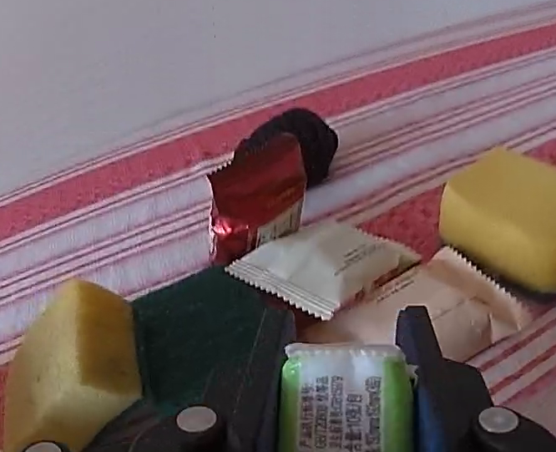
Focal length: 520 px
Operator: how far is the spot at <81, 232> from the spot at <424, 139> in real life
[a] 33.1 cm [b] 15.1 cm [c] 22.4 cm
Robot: c
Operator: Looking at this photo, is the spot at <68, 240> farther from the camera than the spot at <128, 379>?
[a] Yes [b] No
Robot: a
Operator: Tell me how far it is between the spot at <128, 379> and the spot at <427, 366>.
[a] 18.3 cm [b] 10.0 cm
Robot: b
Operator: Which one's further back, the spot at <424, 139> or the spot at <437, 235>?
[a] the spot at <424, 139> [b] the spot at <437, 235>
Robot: a
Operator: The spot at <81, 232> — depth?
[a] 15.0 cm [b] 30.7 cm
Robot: b
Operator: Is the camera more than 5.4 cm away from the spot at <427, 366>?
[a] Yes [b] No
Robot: a
